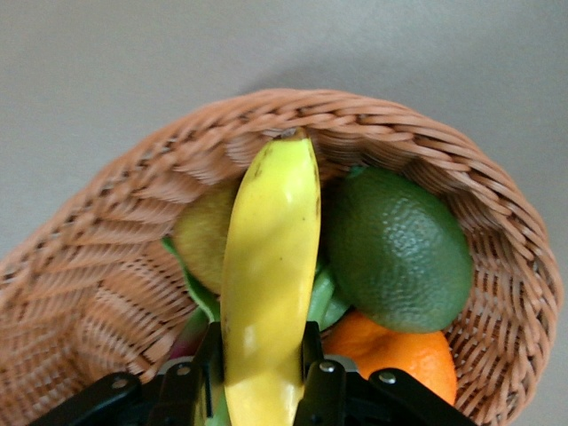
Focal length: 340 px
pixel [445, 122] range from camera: 19.7 centimetres
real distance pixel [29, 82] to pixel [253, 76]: 13.4 centimetres
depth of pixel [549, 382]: 25.1 centimetres
